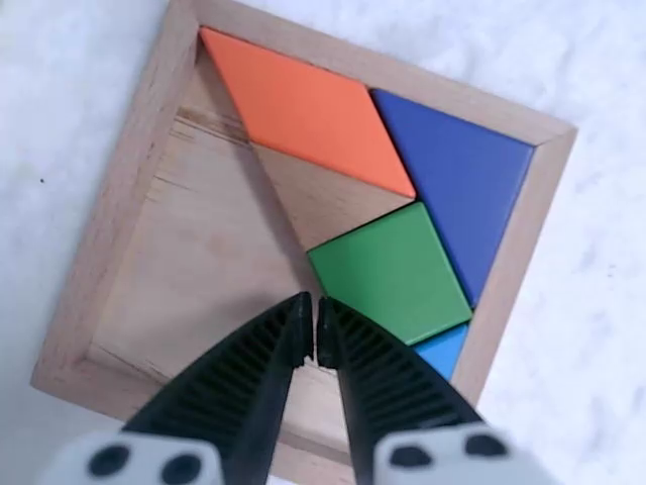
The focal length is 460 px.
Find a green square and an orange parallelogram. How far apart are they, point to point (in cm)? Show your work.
Green square: pixel (389, 273), depth: about 12.7 cm
Orange parallelogram: pixel (303, 106), depth: about 12.7 cm
Difference across the image: about 5.2 cm
Depth difference = 12.7 - 12.7 = 0.0 cm
Straight-line distance = sqrt(difference across the image^2 + depth difference^2) = sqrt(5.2^2 + 0.0^2) = 5.2 cm
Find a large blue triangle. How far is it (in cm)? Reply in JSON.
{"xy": [464, 172], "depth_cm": 12.7}
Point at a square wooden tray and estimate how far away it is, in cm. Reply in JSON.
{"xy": [121, 202], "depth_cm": 13.2}
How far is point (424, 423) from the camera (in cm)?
8.2
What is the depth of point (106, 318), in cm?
13.6
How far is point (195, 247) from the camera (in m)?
0.135
